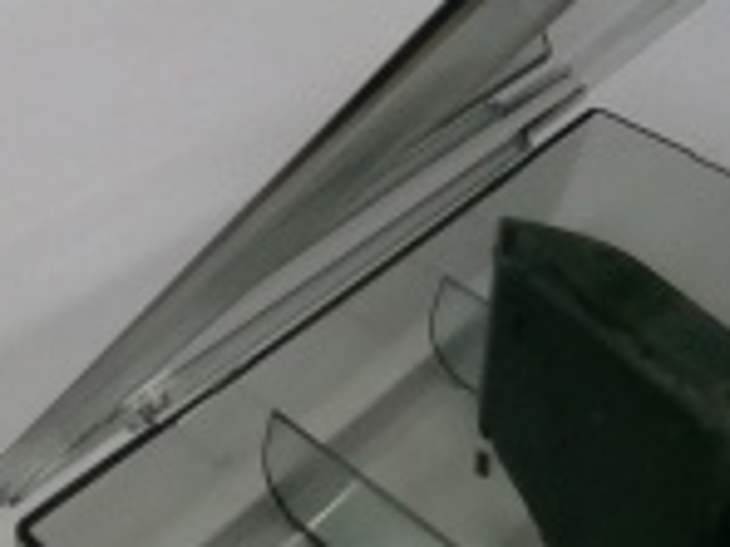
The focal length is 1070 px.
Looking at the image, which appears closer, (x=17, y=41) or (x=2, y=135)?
(x=2, y=135)

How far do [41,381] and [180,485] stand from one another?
0.179 ft

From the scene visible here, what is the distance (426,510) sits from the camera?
22.8 centimetres

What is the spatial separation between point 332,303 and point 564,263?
0.111 m

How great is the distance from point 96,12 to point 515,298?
0.296 metres

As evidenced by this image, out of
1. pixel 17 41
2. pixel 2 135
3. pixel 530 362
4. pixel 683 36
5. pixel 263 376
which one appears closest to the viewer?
pixel 530 362

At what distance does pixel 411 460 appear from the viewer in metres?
0.236

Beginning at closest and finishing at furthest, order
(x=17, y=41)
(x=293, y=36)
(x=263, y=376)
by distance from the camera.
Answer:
(x=263, y=376)
(x=17, y=41)
(x=293, y=36)

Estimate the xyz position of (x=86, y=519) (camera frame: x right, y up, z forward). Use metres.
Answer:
(-0.044, -0.039, 0.166)

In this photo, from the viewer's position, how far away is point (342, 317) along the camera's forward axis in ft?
0.689

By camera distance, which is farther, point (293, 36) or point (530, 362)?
point (293, 36)

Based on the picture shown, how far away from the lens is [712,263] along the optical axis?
275mm

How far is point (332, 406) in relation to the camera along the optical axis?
0.766ft

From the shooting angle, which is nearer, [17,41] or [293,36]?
[17,41]

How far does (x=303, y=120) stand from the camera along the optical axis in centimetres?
33.1

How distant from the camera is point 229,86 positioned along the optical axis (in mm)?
336

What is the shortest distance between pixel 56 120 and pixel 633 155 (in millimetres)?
155

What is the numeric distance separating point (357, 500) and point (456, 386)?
4.3cm

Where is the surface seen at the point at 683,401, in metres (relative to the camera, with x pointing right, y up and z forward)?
(0.020, -0.008, 0.076)

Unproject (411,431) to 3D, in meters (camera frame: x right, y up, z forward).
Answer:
(0.009, -0.034, 0.242)

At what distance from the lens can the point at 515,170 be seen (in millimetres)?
250

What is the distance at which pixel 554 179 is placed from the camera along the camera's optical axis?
274 mm

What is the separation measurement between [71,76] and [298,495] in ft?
0.566
